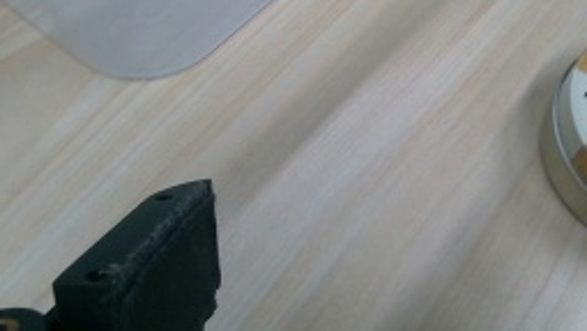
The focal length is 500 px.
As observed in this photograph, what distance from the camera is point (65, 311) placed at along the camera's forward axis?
67mm

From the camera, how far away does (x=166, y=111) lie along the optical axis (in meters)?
0.167

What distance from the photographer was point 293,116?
16.4 centimetres

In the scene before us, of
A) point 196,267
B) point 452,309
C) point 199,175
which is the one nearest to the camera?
point 196,267

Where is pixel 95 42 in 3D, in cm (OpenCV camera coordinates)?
(-6.6, -4.1, 18.1)

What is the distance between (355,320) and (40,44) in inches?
5.45

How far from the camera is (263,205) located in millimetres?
151

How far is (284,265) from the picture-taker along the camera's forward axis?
143mm

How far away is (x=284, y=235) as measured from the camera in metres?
0.147

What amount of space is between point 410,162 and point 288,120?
1.63 inches

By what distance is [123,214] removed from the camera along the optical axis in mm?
153

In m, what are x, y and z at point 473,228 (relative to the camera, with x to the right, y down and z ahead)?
(0.054, 0.019, 0.143)

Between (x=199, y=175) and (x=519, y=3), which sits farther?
(x=519, y=3)

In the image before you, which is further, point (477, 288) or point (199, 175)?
point (199, 175)

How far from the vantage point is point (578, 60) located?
0.450 ft

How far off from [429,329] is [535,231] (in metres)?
0.045

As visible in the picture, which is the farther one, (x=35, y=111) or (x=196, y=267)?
(x=35, y=111)

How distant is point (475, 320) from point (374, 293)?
0.096 ft

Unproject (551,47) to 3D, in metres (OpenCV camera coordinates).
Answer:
(0.093, -0.043, 0.170)

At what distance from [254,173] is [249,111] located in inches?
0.87

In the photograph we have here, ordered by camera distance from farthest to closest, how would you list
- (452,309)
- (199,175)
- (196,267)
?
(199,175), (452,309), (196,267)

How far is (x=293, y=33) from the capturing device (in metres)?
0.179

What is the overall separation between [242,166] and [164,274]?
0.082 meters
